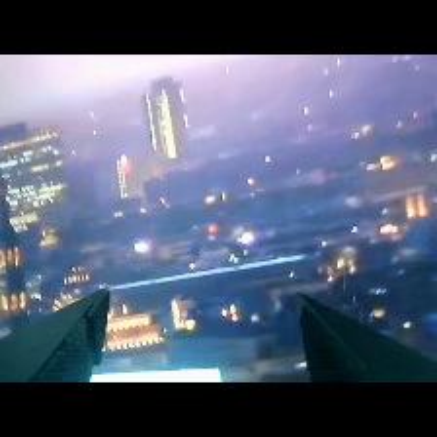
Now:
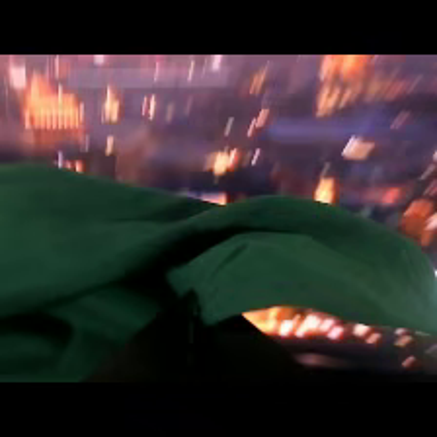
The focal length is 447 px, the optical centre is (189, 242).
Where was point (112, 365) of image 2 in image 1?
on the gripper
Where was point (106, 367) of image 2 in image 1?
on the gripper
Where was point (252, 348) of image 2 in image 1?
on the gripper
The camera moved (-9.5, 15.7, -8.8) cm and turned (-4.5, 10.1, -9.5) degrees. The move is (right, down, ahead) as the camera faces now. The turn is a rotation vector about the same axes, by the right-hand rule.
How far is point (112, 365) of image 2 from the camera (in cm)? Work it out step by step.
In image 1: it moves with the camera, so can't triangulate
Estimated depth ≈ 10.5 cm
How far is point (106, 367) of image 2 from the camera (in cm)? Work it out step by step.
In image 1: it moves with the camera, so can't triangulate
Estimated depth ≈ 10.5 cm
